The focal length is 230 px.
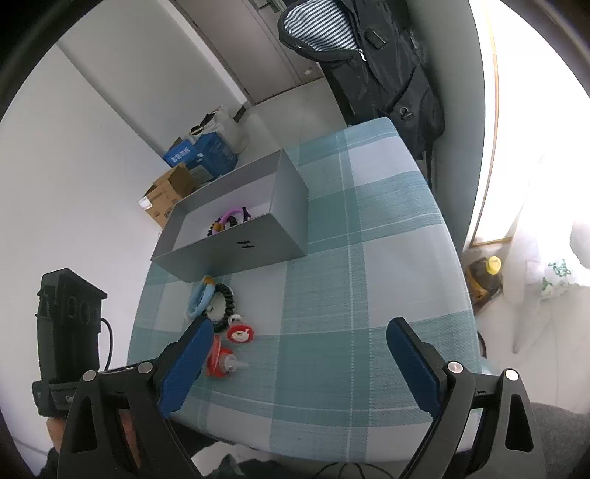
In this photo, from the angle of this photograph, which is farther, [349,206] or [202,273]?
[202,273]

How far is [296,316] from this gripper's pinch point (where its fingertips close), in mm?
55

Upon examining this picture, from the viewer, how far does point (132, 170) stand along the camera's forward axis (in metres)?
0.91

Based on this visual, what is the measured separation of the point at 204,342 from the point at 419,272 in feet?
0.48

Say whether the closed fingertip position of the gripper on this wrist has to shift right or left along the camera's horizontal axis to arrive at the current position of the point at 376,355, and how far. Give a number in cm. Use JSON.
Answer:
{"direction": "right", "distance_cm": 5.0}

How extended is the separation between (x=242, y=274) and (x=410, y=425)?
20.7 centimetres

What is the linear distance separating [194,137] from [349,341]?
1.49m

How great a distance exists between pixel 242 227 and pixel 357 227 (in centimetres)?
10.0

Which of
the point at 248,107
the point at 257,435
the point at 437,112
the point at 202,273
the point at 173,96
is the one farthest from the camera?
the point at 248,107

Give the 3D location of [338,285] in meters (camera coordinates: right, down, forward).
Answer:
(0.029, 0.024, 0.179)

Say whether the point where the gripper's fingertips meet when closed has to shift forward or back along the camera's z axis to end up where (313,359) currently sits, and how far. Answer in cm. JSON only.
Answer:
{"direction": "forward", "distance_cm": 2.7}

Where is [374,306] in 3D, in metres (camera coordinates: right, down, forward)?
(0.053, 0.037, 0.157)

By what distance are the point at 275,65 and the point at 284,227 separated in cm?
239.2

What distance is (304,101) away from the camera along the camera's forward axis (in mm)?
1533

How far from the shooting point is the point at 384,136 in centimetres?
24.8

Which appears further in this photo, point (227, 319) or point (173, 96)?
point (173, 96)

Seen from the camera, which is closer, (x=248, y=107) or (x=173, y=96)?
(x=173, y=96)

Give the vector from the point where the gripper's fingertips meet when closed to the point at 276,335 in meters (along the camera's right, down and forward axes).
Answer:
(-0.022, 0.030, 0.052)

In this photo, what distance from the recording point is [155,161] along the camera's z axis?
41.13 inches

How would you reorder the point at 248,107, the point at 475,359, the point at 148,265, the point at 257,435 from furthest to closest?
the point at 248,107, the point at 148,265, the point at 257,435, the point at 475,359

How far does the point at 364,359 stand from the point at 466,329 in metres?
0.07

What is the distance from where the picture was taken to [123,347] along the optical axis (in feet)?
2.46

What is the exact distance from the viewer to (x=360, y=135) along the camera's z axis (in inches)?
10.72

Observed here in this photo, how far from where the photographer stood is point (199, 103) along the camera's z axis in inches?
56.31

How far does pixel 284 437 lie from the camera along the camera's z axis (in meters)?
0.13

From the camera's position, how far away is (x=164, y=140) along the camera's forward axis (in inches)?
44.66

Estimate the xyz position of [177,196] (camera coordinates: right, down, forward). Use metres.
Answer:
(-0.561, -0.265, 0.899)
